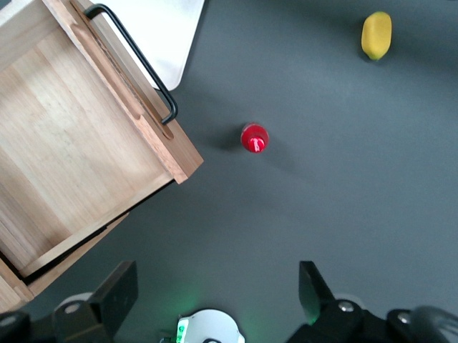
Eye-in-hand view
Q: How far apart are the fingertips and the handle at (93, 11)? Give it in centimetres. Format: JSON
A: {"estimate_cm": 35.0}
